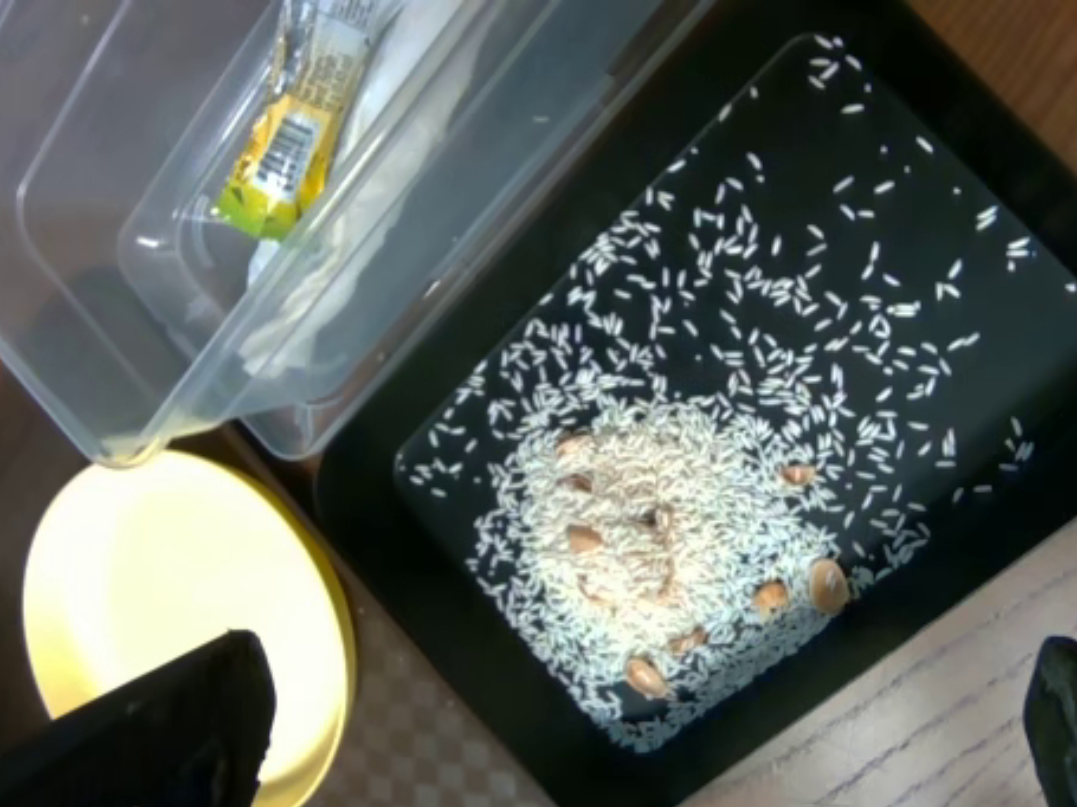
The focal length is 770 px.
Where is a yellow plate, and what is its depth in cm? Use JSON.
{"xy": [176, 557], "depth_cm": 36.5}
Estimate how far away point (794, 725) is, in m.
0.276
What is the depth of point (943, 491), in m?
0.270
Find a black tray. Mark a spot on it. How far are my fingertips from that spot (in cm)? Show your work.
Where the fingertips would meet: pixel (637, 704), depth ~ 9.5 cm
Black tray: pixel (616, 789), depth ~ 31.2 cm
Forward = object depth - fingertip depth = 31.2 - 9.5 = 21.7 cm
Right of the fingertips ~ -0.9 cm
Down from the fingertips ~ 11.5 cm
Total distance = sqrt(forward**2 + right**2 + down**2) = sqrt(21.7**2 + (-0.9)**2 + 11.5**2) = 24.6 cm
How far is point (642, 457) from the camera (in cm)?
29.7
